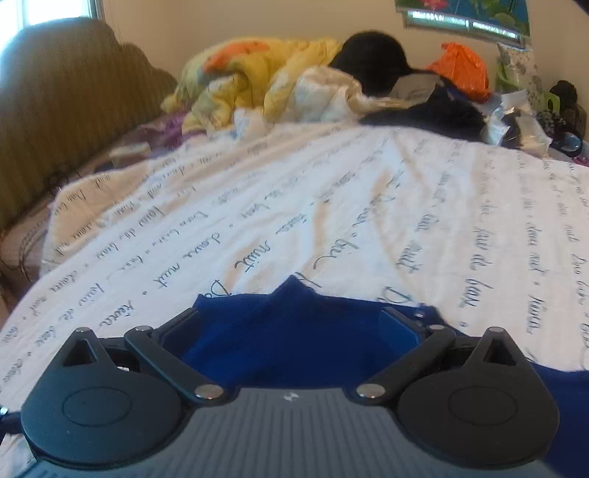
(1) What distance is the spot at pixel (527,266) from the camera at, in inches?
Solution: 7.7 in
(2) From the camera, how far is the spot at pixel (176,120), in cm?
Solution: 79.2 cm
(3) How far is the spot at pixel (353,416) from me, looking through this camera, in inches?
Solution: 1.9 in
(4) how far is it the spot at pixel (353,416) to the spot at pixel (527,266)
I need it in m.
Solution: 0.265 m
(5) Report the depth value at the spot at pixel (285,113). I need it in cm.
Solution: 67.4 cm
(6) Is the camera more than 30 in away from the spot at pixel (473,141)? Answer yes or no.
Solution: no
